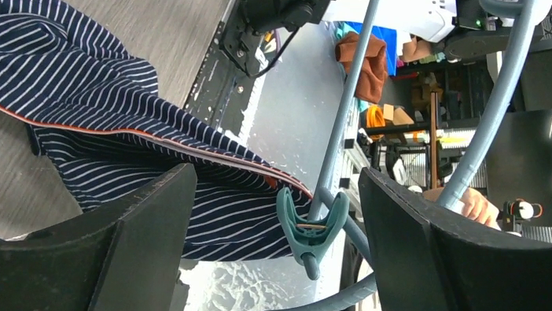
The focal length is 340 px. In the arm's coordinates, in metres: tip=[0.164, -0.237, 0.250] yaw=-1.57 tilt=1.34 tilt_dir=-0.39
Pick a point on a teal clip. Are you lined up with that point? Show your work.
Teal clip: pixel (309, 234)
Where the gripper would land if it went straight down: (25, 191)
Offset right in the image ≈ 0.025 m
Offset up in the image ≈ -0.027 m
Image right, in the arm's axes = (cos(yaw), sin(yaw)) = (cos(-1.57), sin(-1.57)) = (0.001, -1.000)
Image up, in the arm's axes = (-sin(yaw), cos(yaw)) = (1.000, 0.001)
Move = offset right × image right + offset up × image up = 0.025 × (0.001, -1.000) + (-0.027) × (1.000, 0.001) = (-0.027, -0.025) m
New position = tip + move = (0.164, -0.237) + (-0.027, -0.025) = (0.137, -0.262) m
Distance to move = √((-0.027)² + (-0.025)²) = 0.037 m
Lined up (within 0.02 m)? 0.037 ≥ 0.02, so no
